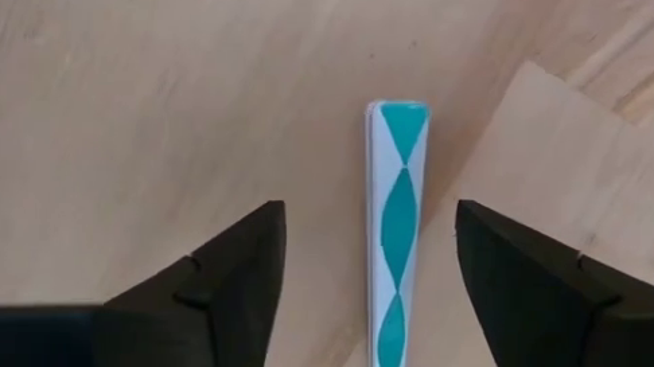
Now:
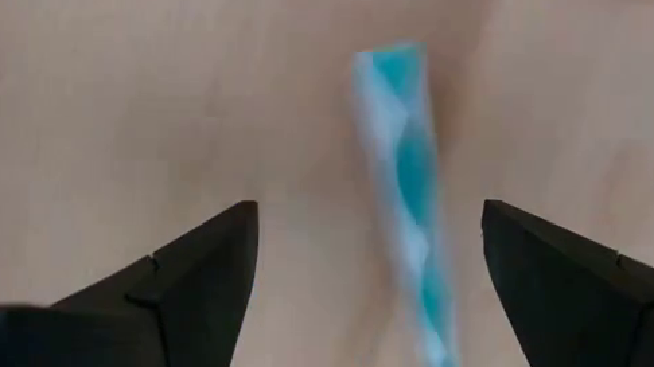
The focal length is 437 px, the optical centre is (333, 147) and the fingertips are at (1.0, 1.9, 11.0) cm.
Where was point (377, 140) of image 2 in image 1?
[372, 182]
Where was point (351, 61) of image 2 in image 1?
[365, 106]
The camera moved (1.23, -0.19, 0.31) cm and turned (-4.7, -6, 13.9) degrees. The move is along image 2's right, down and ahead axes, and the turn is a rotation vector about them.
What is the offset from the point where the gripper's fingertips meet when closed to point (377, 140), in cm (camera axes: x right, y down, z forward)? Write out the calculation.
Same point in image 1: (372, 182)
Lens distortion: small
Corrected for the turn = (372, 182) rotated by (4.7, 6, -13.9) degrees = (421, 131)
Shift in x = 421 - 377 = 44 px
Pixels from centre = 421 - 333 = 88 px
Depth = (focal length * move right - pixels from centre * move ahead) / shift = (437 * 1.23 - 88 * 0.31) / 44 = (537.51 - 27.28) / 44 = 510.23 / 44 = 11.6 cm
Right of the camera = (x - centre x) * depth / focal length = (377 - 333) * 11.6 / 437 = 1.2 cm
Down from the camera = (y - centre y) * depth / focal length = (140 - 147) * 11.6 / 437 = -0.2 cm
Offset = (right, down, depth) - fingertips = (1.2, -0.2, 11.6) - (1.0, 1.9, 11.0) = (0.2, -2.1, 0.6) cm
Is that point where the fingertips would close? maybe
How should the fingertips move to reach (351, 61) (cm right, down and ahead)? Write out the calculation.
Same point in image 1: (365, 106)
Lens distortion: small
Corrected for the turn = (365, 106) rotated by (4.7, 6, -13.9) degrees = (396, 57)
Shift in x = 396 - 351 = 45 px
Pixels from centre = 396 - 333 = 63 px
Depth = (focal length * move right - pixels from centre * move ahead) / shift = (437 * 1.23 - 63 * 0.31) / 45 = (537.51 - 19.53) / 45 = 517.98 / 45 = 11.5 cm
Right of the camera = (x - centre x) * depth / focal length = (351 - 333) * 11.5 / 437 = 0.5 cm
Down from the camera = (y - centre y) * depth / focal length = (61 - 147) * 11.5 / 437 = -2.3 cm
Offset = (right, down, depth) - fingertips = (0.5, -2.3, 11.5) - (1.0, 1.9, 11.0) = (-0.5, -4.2, 0.5) cm
Is that point where the fingertips would close? no
